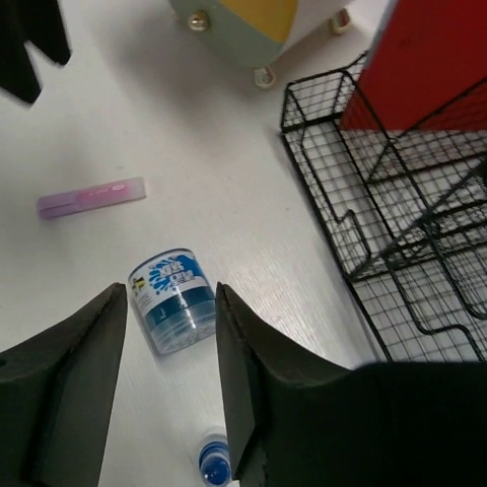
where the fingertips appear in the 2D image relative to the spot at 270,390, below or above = above
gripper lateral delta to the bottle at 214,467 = 2 cm right
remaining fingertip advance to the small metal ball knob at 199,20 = 38 cm
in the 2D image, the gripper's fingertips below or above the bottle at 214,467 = above
